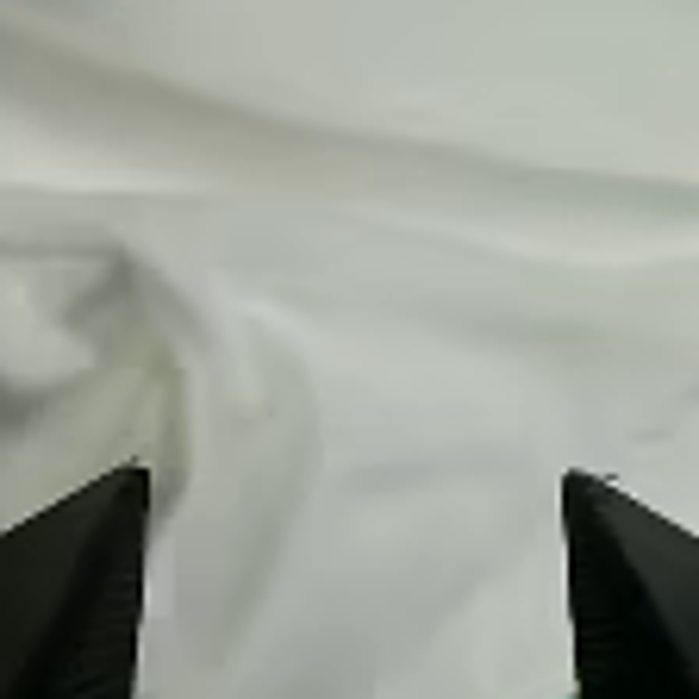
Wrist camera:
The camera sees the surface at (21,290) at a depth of two hundred four millimetres.
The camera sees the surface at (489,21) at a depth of two hundred fifty millimetres.
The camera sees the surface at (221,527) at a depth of two hundred fifty-three millimetres.
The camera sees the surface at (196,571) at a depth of two hundred fifty-three millimetres.
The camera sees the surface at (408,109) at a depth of two hundred forty-four millimetres.
